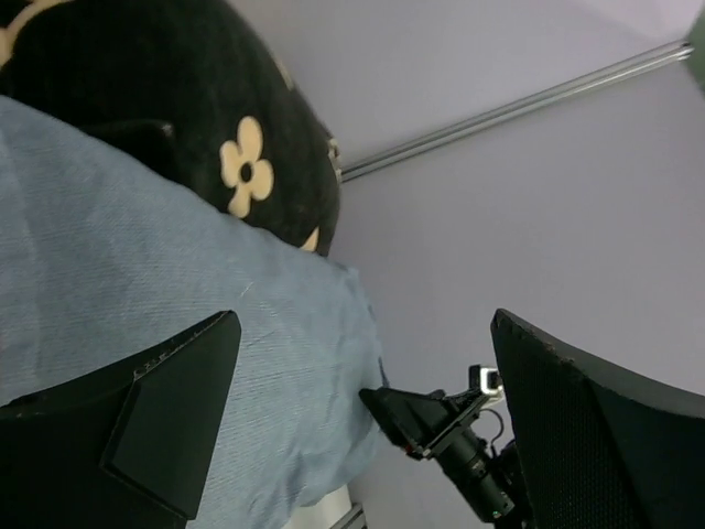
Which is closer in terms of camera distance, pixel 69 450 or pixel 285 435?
pixel 69 450

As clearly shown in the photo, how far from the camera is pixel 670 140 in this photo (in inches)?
33.73

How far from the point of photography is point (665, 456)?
62 mm

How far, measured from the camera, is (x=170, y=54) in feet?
1.196

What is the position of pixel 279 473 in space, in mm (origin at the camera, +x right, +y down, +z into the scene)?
(-63, 166, 341)

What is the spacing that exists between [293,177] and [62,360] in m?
0.389

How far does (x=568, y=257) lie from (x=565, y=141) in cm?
25.8

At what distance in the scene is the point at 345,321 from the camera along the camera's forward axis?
528 mm

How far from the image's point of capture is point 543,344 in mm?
109

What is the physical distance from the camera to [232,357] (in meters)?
0.143

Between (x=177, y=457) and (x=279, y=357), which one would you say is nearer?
(x=177, y=457)

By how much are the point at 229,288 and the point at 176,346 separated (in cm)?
21.7

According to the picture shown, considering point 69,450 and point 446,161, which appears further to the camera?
point 446,161

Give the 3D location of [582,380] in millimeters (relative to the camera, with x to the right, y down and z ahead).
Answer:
(45, 23, 87)

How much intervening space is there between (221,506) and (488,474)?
1.137ft

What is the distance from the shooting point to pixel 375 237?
1014mm

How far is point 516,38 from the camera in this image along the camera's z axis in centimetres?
76.3
